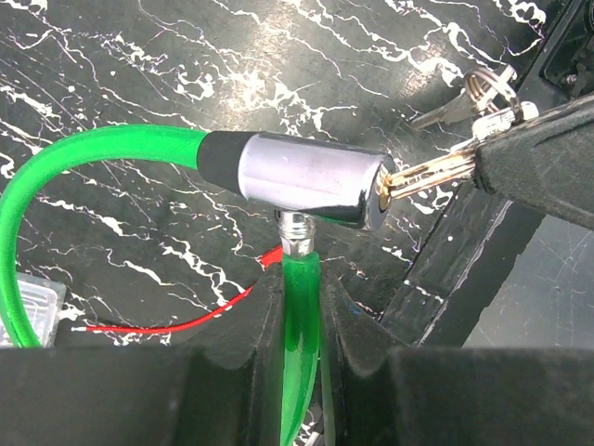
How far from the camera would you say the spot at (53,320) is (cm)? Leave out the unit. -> 46
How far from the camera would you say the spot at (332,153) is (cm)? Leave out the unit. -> 10
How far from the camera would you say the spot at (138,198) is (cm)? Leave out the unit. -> 47
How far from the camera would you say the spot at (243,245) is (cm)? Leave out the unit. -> 49
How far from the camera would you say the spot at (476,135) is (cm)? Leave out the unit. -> 10
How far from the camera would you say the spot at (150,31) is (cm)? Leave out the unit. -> 44
